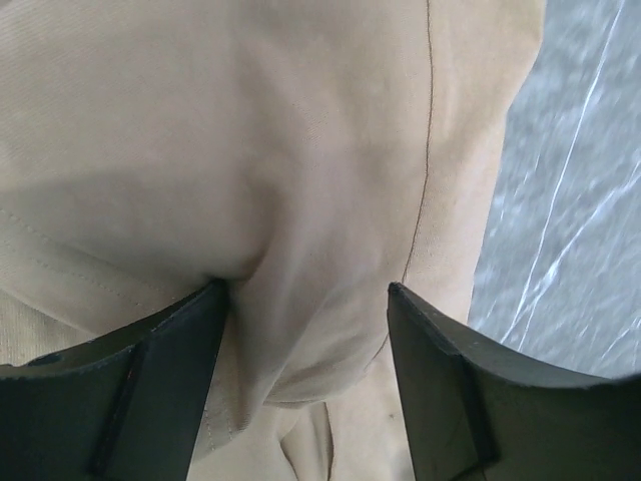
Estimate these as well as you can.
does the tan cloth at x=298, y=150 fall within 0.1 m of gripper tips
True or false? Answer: True
